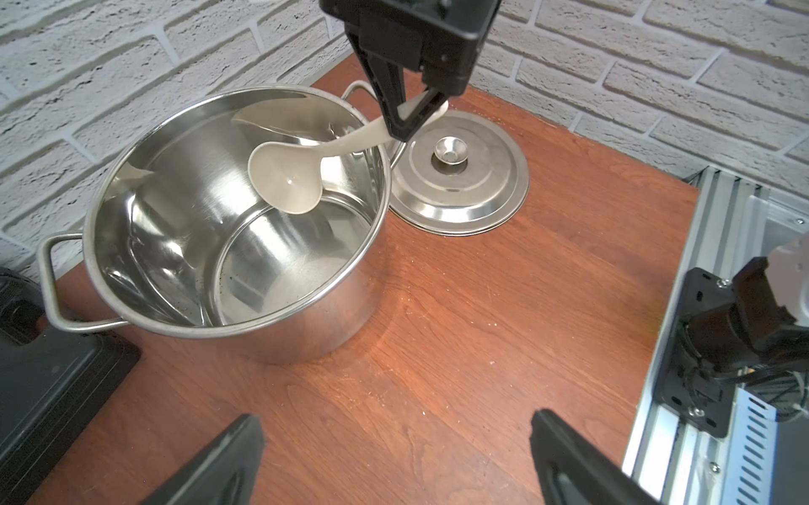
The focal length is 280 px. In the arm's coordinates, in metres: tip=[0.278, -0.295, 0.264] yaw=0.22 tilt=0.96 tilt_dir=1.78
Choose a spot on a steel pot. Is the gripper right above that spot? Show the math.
Steel pot: at (206, 265)
Going straight down, the gripper lands at: (395, 420)
Error right in the picture: about -0.245 m
Error up in the picture: about 0.168 m
Picture right, in the arm's axes = (cos(yaw), sin(yaw)) = (cos(0.22), sin(0.22)) = (0.976, 0.218)
Picture up, in the arm's axes = (-sin(yaw), cos(yaw)) = (-0.218, 0.976)
Move = error right * picture right + error up * picture up = -0.245 * (0.976, 0.218) + 0.168 * (-0.218, 0.976) = (-0.276, 0.111) m
Target = tip + move = (0.278, -0.295) + (-0.276, 0.111) = (0.002, -0.184) m
Length of the move = sqrt((-0.276)^2 + 0.111^2) = 0.297 m
Lined up (within 0.02 m)? 0.297 >= 0.02, so no
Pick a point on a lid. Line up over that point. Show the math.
Lid: at (459, 188)
Going straight down, the gripper lands at: (395, 420)
Error right in the picture: about 0.100 m
Error up in the picture: about 0.298 m
Picture right, in the arm's axes = (cos(yaw), sin(yaw)) = (cos(0.22), sin(0.22)) = (0.976, 0.218)
Picture up, in the arm's axes = (-sin(yaw), cos(yaw)) = (-0.218, 0.976)
Move = error right * picture right + error up * picture up = 0.100 * (0.976, 0.218) + 0.298 * (-0.218, 0.976) = (0.033, 0.313) m
Target = tip + move = (0.278, -0.295) + (0.033, 0.313) = (0.311, 0.018) m
Length of the move = sqrt(0.033^2 + 0.313^2) = 0.315 m
Lined up to begin with (within 0.02 m)? 0.315 >= 0.02, so no
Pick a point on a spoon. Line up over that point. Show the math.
Spoon: at (282, 165)
Going straight down, the gripper lands at: (395, 420)
Error right in the picture: about -0.114 m
Error up in the picture: about 0.213 m
Picture right, in the arm's axes = (cos(yaw), sin(yaw)) = (cos(0.22), sin(0.22)) = (0.976, 0.218)
Picture up, in the arm's axes = (-sin(yaw), cos(yaw)) = (-0.218, 0.976)
Move = error right * picture right + error up * picture up = -0.114 * (0.976, 0.218) + 0.213 * (-0.218, 0.976) = (-0.158, 0.183) m
Target = tip + move = (0.278, -0.295) + (-0.158, 0.183) = (0.120, -0.112) m
Length of the move = sqrt((-0.158)^2 + 0.183^2) = 0.242 m
Lined up to begin with (within 0.02 m)? 0.242 >= 0.02, so no
